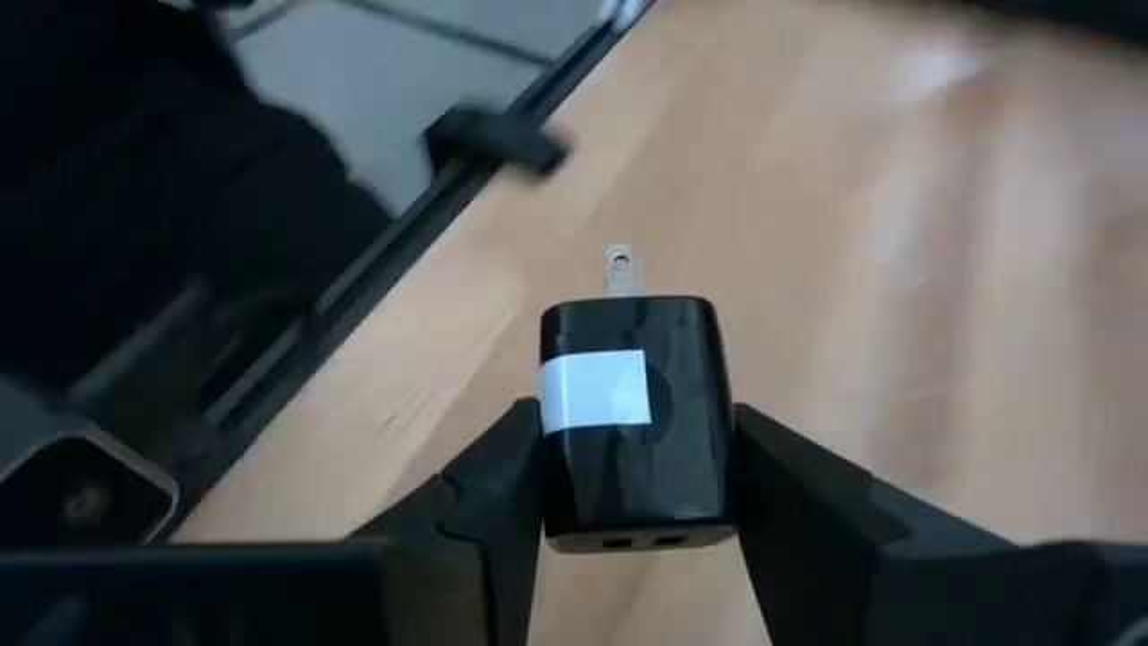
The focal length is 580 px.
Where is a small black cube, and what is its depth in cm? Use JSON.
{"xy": [632, 422], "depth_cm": 8.6}
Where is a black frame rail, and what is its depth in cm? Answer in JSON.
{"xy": [485, 135], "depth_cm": 24.1}
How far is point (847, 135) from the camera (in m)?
0.263
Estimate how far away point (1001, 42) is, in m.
0.315
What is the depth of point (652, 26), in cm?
31.5
